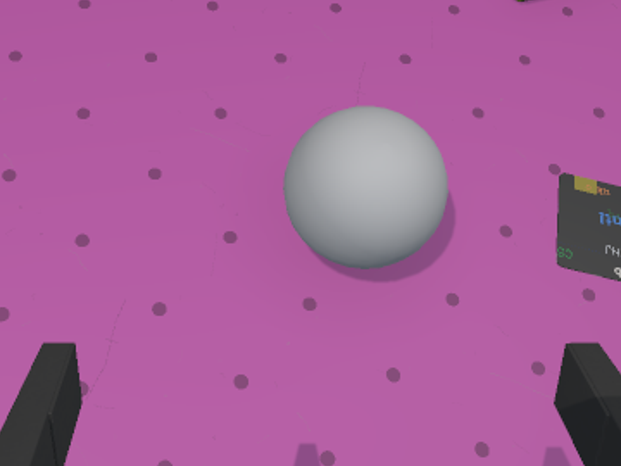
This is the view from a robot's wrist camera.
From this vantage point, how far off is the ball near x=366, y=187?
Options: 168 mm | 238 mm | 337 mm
337 mm
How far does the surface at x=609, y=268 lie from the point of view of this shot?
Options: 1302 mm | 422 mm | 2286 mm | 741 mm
422 mm
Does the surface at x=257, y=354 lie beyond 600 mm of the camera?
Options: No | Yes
No
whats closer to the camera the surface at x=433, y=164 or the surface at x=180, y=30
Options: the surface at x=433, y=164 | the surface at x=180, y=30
the surface at x=433, y=164
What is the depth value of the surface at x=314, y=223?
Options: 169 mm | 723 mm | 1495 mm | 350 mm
350 mm
